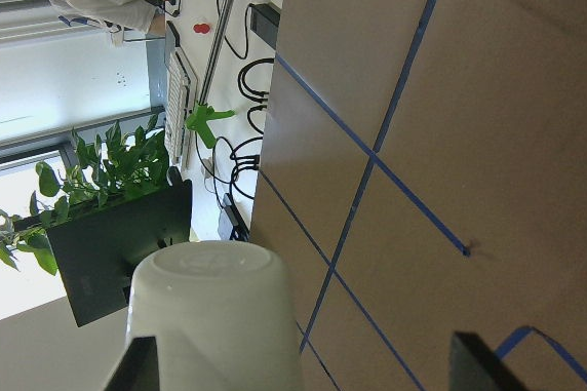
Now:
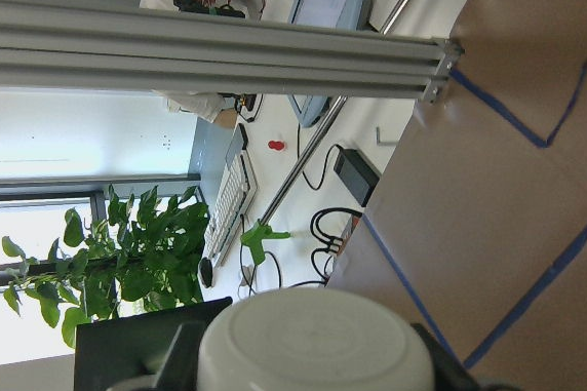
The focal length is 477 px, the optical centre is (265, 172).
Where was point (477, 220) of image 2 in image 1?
[358, 14]
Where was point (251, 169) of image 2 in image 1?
[188, 63]
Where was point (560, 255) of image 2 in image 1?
[421, 15]
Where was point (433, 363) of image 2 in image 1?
on the gripper
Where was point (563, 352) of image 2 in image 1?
[437, 103]
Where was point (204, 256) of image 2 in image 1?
[170, 165]
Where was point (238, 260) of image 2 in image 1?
[197, 154]
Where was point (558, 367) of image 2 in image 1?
[436, 119]
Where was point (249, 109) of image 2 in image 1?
[173, 3]
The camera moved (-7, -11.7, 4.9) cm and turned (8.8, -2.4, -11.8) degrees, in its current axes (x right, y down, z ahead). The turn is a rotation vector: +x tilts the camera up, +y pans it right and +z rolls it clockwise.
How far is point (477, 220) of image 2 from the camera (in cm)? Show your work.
Match in image 1: (358, 14)
Lens distortion: small
Without the rotation = (358, 14) rotated by (-8.8, 2.4, 11.8) degrees = (398, 114)
Disparity in y = 114 − 220 = -106 px
Pixels from centre = 114 − 172 = -58 px
Depth = (focal length × move down − pixels from centre × move ahead) ÷ disparity = (477 × (-11.7) − (-58) × 4.9) ÷ (-106) = (-5580.9 − (-284.2)) ÷ (-106) = -5296.7 ÷ (-106) = 50.0 cm
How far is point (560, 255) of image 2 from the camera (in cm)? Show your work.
Match in image 1: (421, 15)
Lens distortion: small
Without the rotation = (421, 15) rotated by (-8.8, 2.4, 11.8) degrees = (459, 127)
Disparity in y = 127 − 255 = -128 px
Pixels from centre = 127 − 172 = -45 px
Depth = (focal length × move down − pixels from centre × move ahead) ÷ disparity = (477 × (-11.7) − (-45) × 4.9) ÷ (-128) = (-5580.9 − (-220.5)) ÷ (-128) = -5360.4 ÷ (-128) = 41.9 cm
